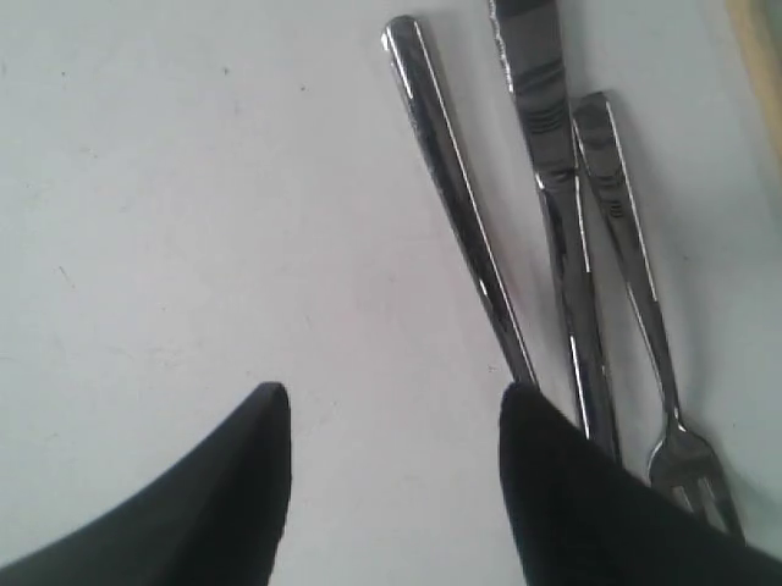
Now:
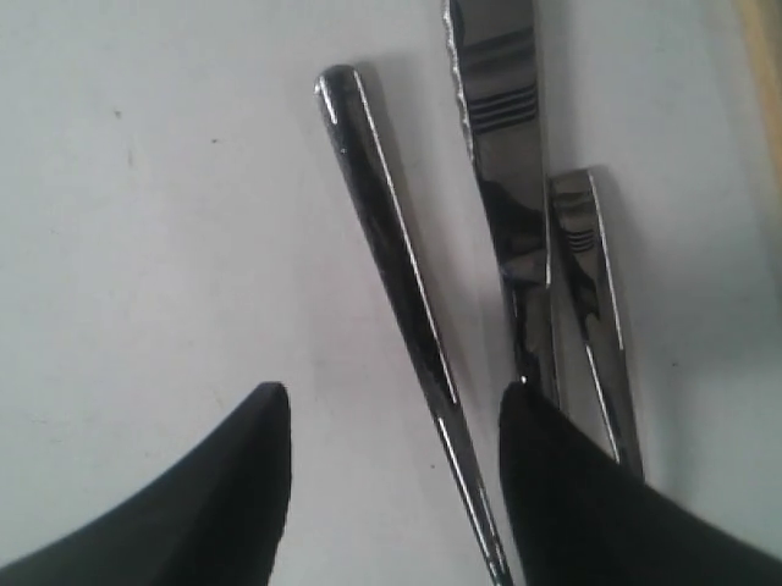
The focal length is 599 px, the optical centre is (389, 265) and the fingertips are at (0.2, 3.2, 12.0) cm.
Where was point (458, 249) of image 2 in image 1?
[502, 169]
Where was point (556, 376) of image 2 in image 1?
[589, 277]
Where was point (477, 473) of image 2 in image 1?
[528, 372]
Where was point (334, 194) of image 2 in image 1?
[399, 128]
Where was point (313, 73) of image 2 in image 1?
[380, 25]
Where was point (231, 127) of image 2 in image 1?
[314, 75]
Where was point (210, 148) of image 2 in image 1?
[297, 95]
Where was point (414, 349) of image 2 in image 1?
[470, 260]
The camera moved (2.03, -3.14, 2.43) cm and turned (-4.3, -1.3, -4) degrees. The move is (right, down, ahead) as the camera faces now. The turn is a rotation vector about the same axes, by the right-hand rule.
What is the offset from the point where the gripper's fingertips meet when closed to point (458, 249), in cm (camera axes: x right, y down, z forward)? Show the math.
Same point in image 1: (502, 169)
Lens distortion: small
Corrected for the turn = (502, 169) rotated by (4.3, 1.3, 4) degrees = (526, 131)
Shift in y = 131 − 249 = -118 px
Pixels from centre = 131 − 265 = -134 px
Depth = (focal length × move down − pixels from centre × move ahead) ÷ shift = (599 × (-3.14) − (-134) × 2.43) ÷ (-118) = (-1880.86 − (-325.62)) ÷ (-118) = -1555.24 ÷ (-118) = 13.2 cm
Right of the camera = (x − centre x) × depth ÷ focal length = (458 − 389) × 13.2 ÷ 599 = 1.5 cm
Down from the camera = (y − centre y) × depth ÷ focal length = (249 − 265) × 13.2 ÷ 599 = -0.4 cm
From the fingertips = (right, down, depth) − fingertips = (1.5, -0.4, 13.2) − (0.2, 3.2, 12.0) = (1.3, -3.6, 1.2) cm
Would closing now pinch that exact spot? no
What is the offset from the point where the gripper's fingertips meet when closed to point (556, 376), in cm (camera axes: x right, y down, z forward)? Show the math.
Same point in image 1: (589, 277)
Lens distortion: small
Corrected for the turn = (589, 277) rotated by (4.3, 1.3, 4) degrees = (605, 246)
Shift in y = 246 − 376 = -130 px
Pixels from centre = 246 − 265 = -19 px
Depth = (focal length × move down − pixels from centre × move ahead) ÷ shift = (599 × (-3.14) − (-19) × 2.43) ÷ (-130) = (-1880.86 − (-46.17)) ÷ (-130) = -1834.69 ÷ (-130) = 14.1 cm
Right of the camera = (x − centre x) × depth ÷ focal length = (556 − 389) × 14.1 ÷ 599 = 3.9 cm
Down from the camera = (y − centre y) × depth ÷ focal length = (376 − 265) × 14.1 ÷ 599 = 2.6 cm
From the fingertips = (right, down, depth) − fingertips = (3.9, 2.6, 14.1) − (0.2, 3.2, 12.0) = (3.7, -0.6, 2.1) cm
Would closing now pinch that exact spot? no
